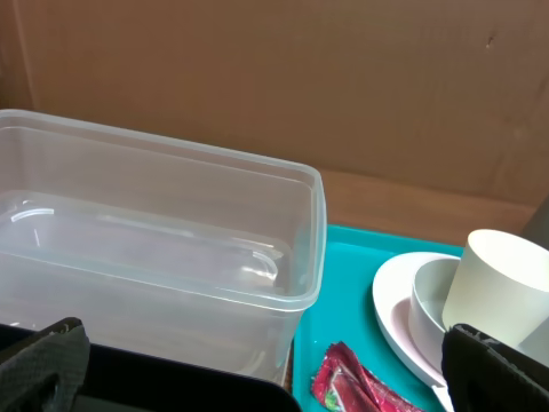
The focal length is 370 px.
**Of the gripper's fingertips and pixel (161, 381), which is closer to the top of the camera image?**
the gripper's fingertips

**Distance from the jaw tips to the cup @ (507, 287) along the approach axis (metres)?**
around 0.140 m

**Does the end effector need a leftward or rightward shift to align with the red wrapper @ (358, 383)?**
right

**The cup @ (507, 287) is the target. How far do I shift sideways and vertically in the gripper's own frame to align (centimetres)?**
right: 17.1 cm, down: 9.5 cm

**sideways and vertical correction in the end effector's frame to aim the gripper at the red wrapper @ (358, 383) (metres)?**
right: 0.067 m, down: 0.162 m

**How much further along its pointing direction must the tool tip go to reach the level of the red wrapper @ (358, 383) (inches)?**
around 4.5 in

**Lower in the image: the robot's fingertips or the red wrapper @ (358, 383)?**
the red wrapper @ (358, 383)

